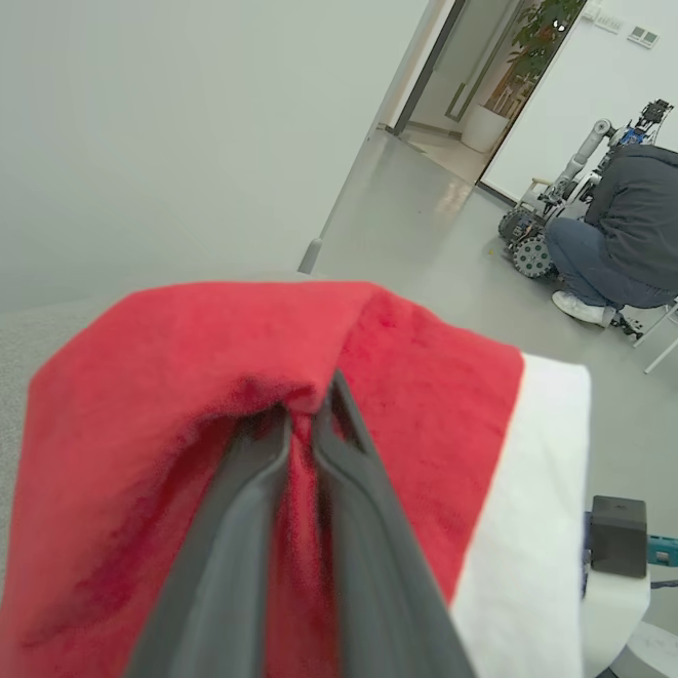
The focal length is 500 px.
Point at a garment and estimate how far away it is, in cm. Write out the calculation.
Location: (646, 208)
Edge pixels: (630, 276), (675, 152)
Apparent size = √((675 - 630)² + (276 - 152)²) = 132 px
True size ≈ 56.6 cm
Distance from the camera = focal length × true size / apparent size = 500 × 56.6 / 132 = 214.4 cm
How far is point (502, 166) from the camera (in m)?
3.933
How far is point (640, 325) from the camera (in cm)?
273.5
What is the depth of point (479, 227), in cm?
328.1
